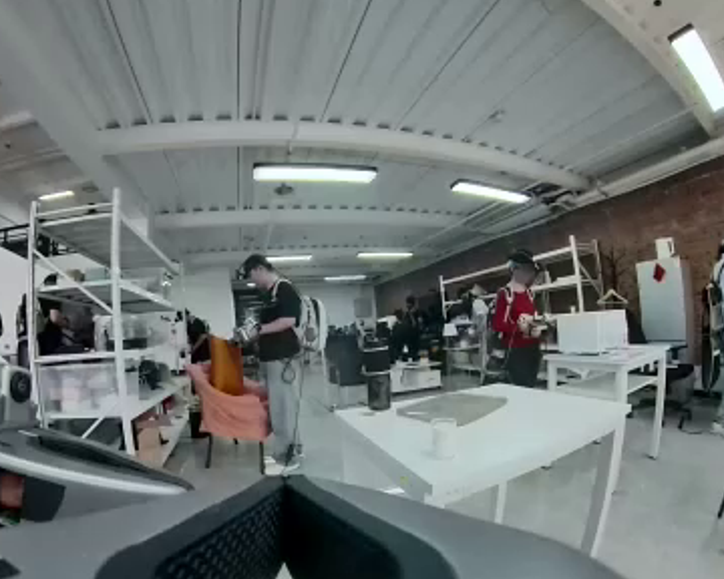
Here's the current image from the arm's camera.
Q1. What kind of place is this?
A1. It looks like a large indoor workshop or lab with a brick wall and a white ceiling.

Q2. How far off is the point at (437,439) from whoever took this picture in centimetres? Roughly is fine. Spell it out.
A2. Sixty-four centimetres

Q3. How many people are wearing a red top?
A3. Just one.

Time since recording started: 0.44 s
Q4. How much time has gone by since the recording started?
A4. It has been 0.44 s since the recording started.

Q5. How much farther from the camera is the spot at pixel (471,163) than the spot at pixel (21,387) in centimetres? Roughly is fine. Spell it out.
A5. Three hundred twenty-three centimetres

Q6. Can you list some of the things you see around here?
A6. I can see white tables, metal shelving, a chair with pink fabric on it, ceiling lights and several people.

